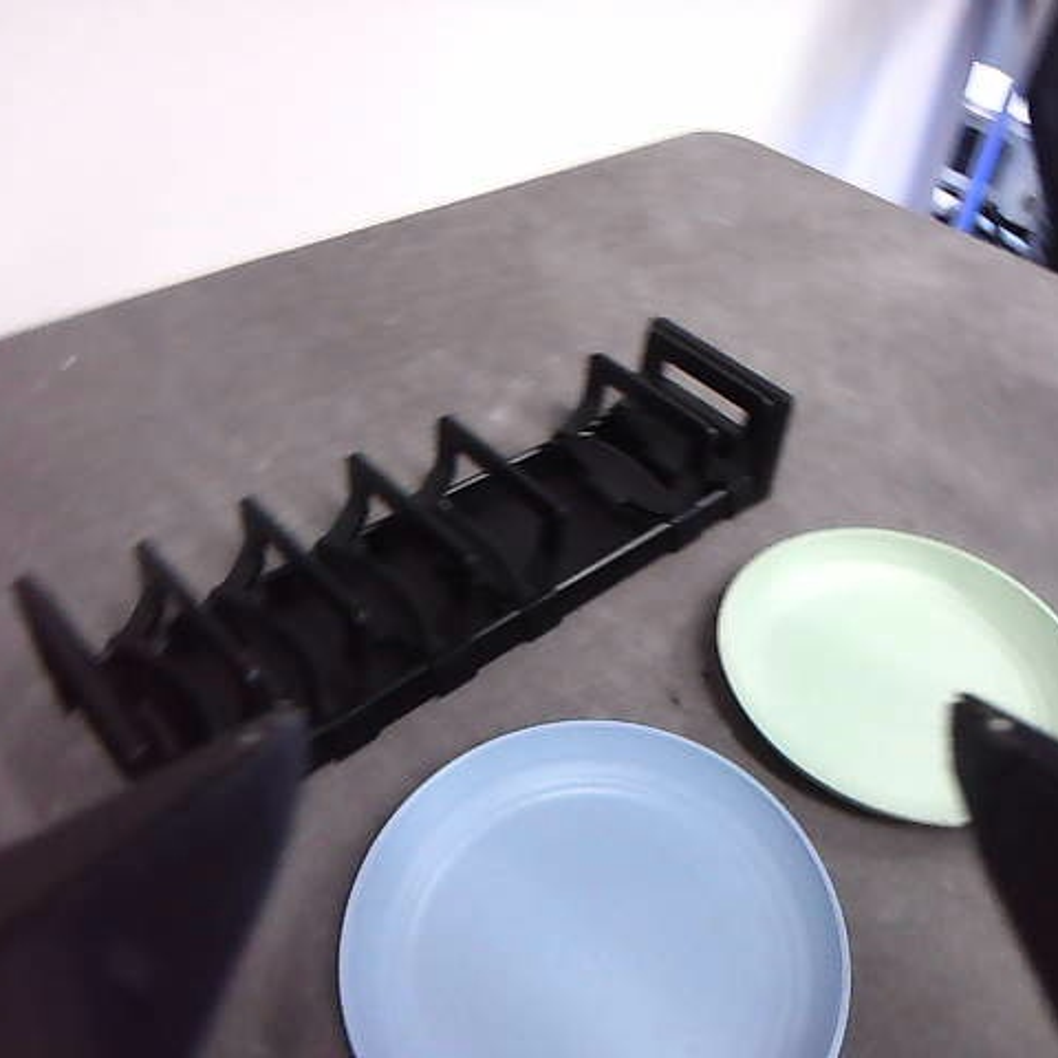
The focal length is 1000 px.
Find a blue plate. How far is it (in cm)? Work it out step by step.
Position in the image: (591, 891)
Edge pixels: (353, 889), (832, 889)
Size in pixels = 832 - 353 = 479 px
Physical size ≈ 19.6 cm
Distance = focal length · physical size / size in pixels = 1000 · 19.6 / 479 = 40.9 cm
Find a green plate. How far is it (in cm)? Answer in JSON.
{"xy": [856, 633], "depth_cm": 56.4}
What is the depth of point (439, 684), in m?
0.50
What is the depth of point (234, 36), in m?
0.70
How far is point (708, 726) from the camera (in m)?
0.51
